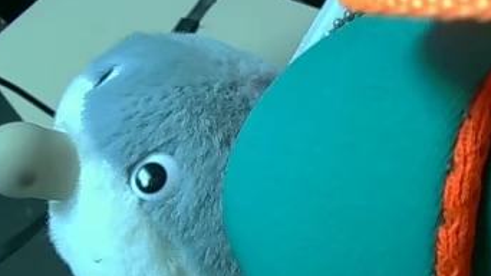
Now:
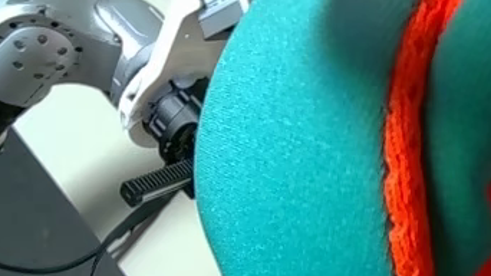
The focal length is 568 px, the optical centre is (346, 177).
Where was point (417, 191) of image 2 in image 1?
moved
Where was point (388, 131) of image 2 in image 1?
moved
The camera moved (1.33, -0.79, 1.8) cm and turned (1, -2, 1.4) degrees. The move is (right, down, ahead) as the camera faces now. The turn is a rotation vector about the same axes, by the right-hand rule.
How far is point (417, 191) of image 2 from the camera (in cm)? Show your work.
In image 1: it moved, so can't triangulate
Depth ≈ 7.1 cm
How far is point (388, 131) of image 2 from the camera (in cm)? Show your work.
In image 1: it moved, so can't triangulate
Depth ≈ 7.1 cm
